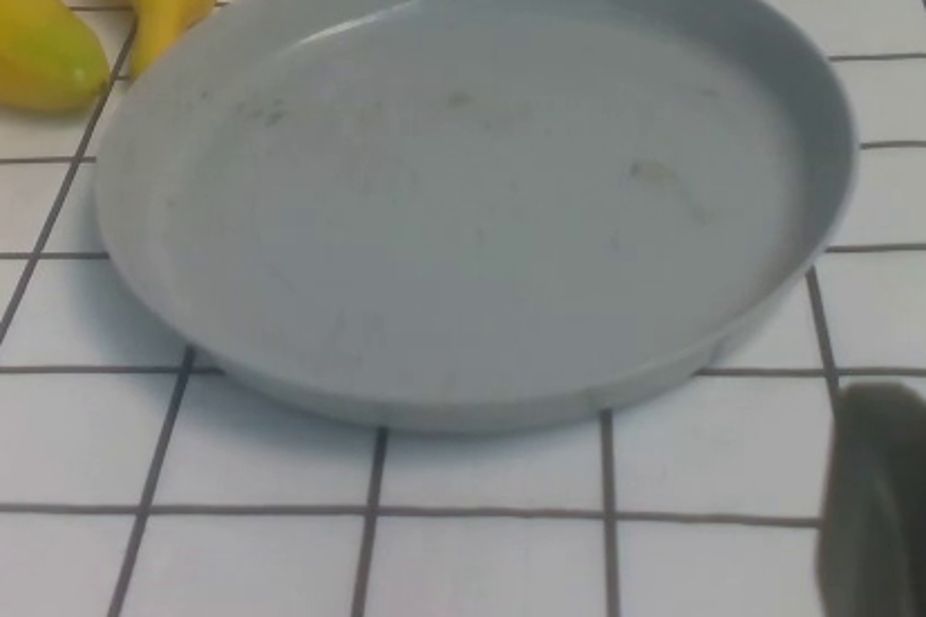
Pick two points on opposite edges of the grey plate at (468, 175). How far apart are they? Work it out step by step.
True span ~ 18.4 cm
Edges: (97, 184), (853, 184)
Span in the image = 853 - 97 = 756 px
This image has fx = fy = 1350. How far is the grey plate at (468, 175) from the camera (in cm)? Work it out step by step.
Depth = focal length * true span / span in the image = 1350 * 18.4 / 756 = 32.9 cm
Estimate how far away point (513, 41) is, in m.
0.399
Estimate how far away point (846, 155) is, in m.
0.326
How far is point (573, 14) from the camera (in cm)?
40.4
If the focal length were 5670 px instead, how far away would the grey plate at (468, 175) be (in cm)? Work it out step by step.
Depth = focal length * true span / span in the image = 5670 * 18.4 / 756 = 138.0 cm
